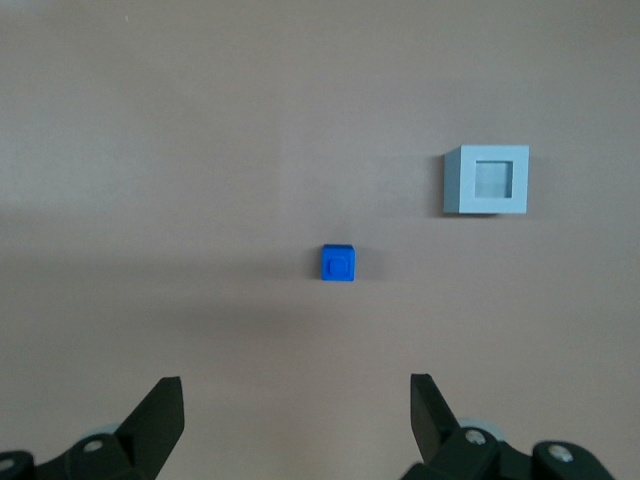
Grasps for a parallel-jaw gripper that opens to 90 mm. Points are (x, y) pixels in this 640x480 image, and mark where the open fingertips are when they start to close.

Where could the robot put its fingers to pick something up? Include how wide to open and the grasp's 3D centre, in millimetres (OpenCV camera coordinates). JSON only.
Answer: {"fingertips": [[314, 263], [360, 262]], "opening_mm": 66, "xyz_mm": [19, 33, 566]}

